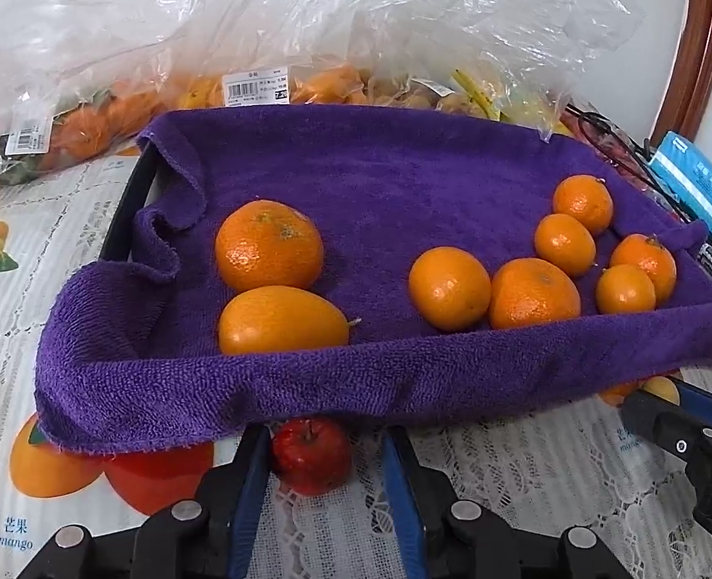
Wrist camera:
(1) Of the purple towel at [396, 178] and the kumquat-shaped fruit at [281, 328], which lies nearer to the camera?
Solution: Comparing how far the purple towel at [396, 178] and the kumquat-shaped fruit at [281, 328] are from the camera, the nearer is the kumquat-shaped fruit.
(2) distance from camera to the small red fruit at [310, 455], in cm?
Solution: The estimated depth of the small red fruit at [310, 455] from the camera is 10.0 centimetres.
(3) How far from the camera would you say the surface at [124, 509] is, in cm?
Solution: The photo places the surface at [124, 509] at a depth of 9.3 centimetres.
(4) The surface at [265, 330]: how much farther than the surface at [538, 550], in cm?
Solution: Depth-wise, the surface at [265, 330] exceeds the surface at [538, 550] by 5.2 centimetres.
